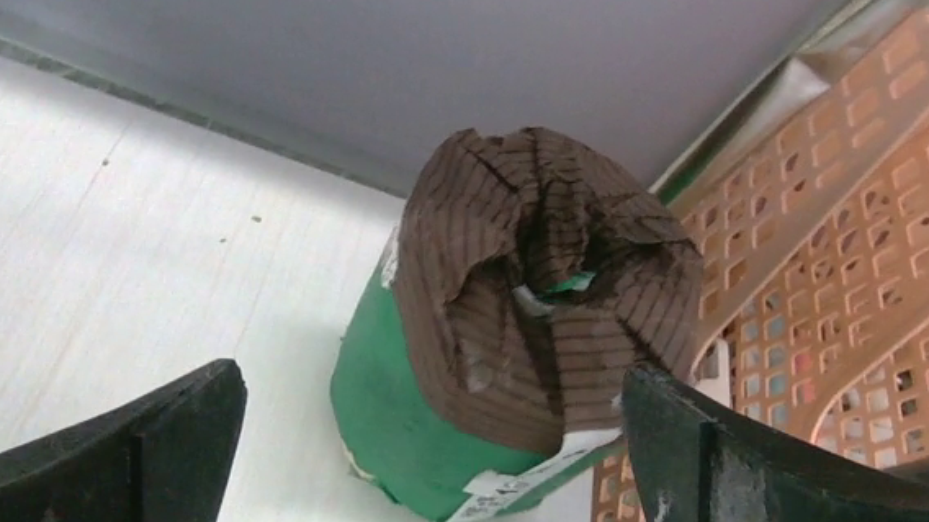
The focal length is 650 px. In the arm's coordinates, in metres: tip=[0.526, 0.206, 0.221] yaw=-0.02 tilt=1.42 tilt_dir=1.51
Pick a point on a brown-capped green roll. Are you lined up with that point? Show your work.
Brown-capped green roll: at (527, 305)
Going straight down, the gripper lands at: (341, 505)
Error right in the picture ~ 0.033 m
Error up in the picture ~ 0.037 m
Picture right, in the arm's axes = (cos(yaw), sin(yaw)) = (cos(-0.02), sin(-0.02)) = (1.000, -0.020)
Picture up, in the arm's axes = (-sin(yaw), cos(yaw)) = (0.020, 1.000)
Move = error right * picture right + error up * picture up = 0.033 * (1.000, -0.020) + 0.037 * (0.020, 1.000) = (0.034, 0.036) m
Goal = tip + move = (0.526, 0.206) + (0.034, 0.036) = (0.560, 0.242) m
Distance to move = sqrt(0.034**2 + 0.036**2) = 0.050 m
Lined up (within 0.02 m)? 0.050 >= 0.02, so no
